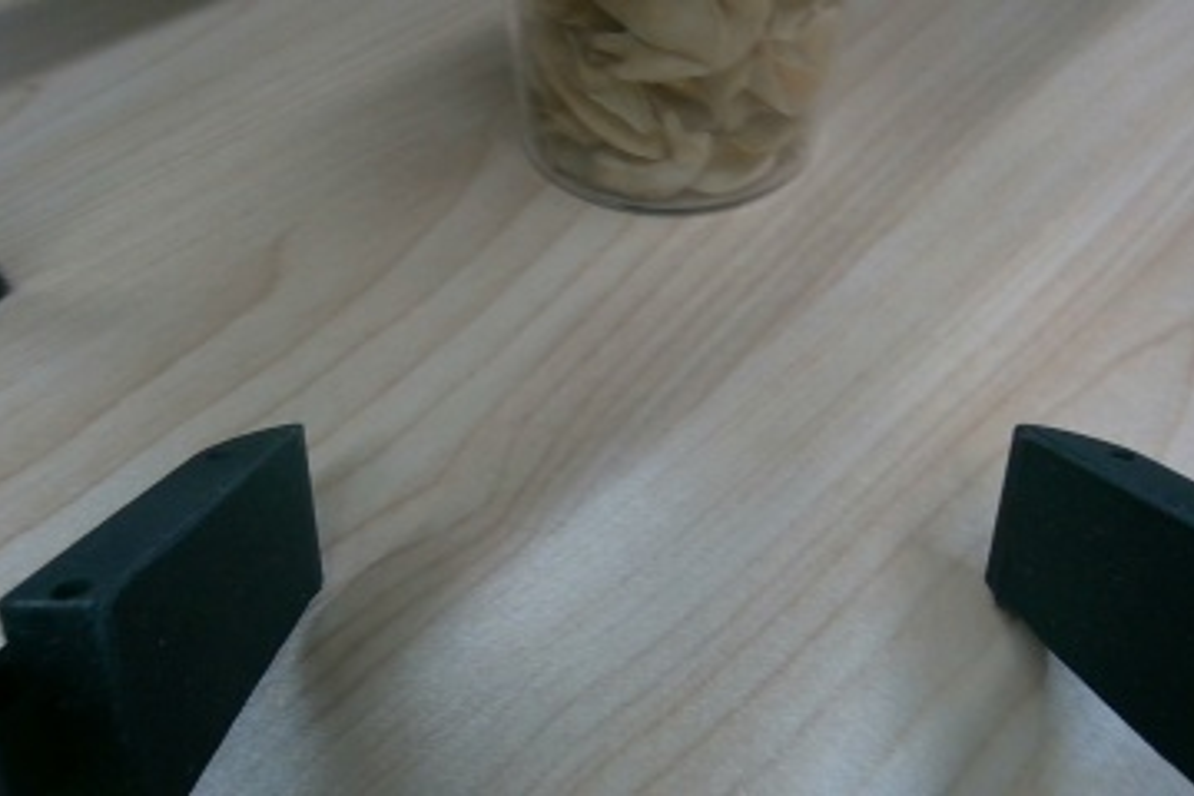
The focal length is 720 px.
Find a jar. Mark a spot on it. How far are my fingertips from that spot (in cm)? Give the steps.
Where the fingertips would meet: pixel (655, 439), depth ≈ 11.2 cm
Jar: pixel (668, 101), depth ≈ 15.4 cm
Forward = object depth − fingertip depth = 15.4 − 11.2 = 4.2 cm
Right of the fingertips ≈ 0.7 cm
Down from the fingertips ≈ -7.0 cm
Straight-line distance = √(forward² + right² + down²) = √(4.2² + 0.7² + (-7.0)²) = 8.2 cm
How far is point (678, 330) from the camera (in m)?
0.154
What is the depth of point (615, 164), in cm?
16.6
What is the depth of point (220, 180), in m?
0.189
